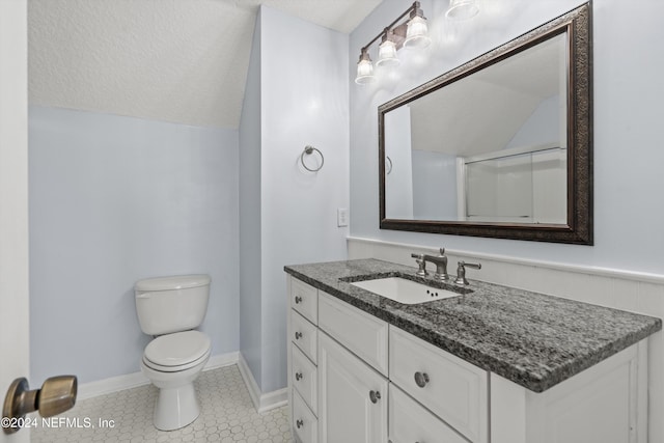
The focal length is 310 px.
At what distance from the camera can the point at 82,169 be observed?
201 cm

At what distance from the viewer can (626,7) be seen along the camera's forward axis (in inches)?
35.5

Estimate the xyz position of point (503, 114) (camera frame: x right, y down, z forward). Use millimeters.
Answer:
(689, -429, 1246)

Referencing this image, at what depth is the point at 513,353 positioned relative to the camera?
639 millimetres

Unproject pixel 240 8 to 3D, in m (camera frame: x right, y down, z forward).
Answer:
(-0.55, -1.27, 1.85)

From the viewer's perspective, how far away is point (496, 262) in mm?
1240

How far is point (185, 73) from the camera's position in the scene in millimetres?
2025

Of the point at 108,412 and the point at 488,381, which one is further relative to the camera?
the point at 108,412

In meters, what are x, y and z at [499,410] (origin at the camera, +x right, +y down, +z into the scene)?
(0.33, 0.38, 0.62)

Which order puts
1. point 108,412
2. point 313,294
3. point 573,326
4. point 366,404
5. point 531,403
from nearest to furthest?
point 531,403
point 573,326
point 366,404
point 313,294
point 108,412

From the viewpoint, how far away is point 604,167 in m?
0.95

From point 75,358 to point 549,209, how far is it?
2.77 meters

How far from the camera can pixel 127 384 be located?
6.98 ft

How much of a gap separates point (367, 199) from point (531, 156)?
1000mm

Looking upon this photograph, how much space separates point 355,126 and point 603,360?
1.76 metres

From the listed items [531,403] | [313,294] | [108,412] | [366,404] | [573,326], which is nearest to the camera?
[531,403]

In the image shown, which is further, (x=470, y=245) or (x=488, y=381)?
(x=470, y=245)

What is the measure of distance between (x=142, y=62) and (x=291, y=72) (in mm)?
912

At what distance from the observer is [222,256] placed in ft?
7.89

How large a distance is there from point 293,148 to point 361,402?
145 centimetres

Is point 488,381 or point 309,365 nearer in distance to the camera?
point 488,381

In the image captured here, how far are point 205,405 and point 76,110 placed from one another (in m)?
2.04

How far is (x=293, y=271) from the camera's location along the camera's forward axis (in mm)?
1522
